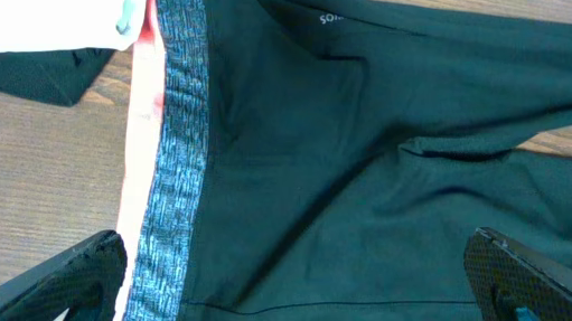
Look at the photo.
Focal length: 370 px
> Please report the left/right offset of the grey waistband seen at (175, 142) from the gripper. Use inches.
Laterally, the grey waistband seen at (175, 142) lies away from the gripper tips by 3.7 inches left.
> The grey waistband seen at (175, 142): how far in front of the fingers, along the direction the hand points in inches?
Along where the gripper points, the separation between its tips and the grey waistband seen at (175, 142) is 6.8 inches.
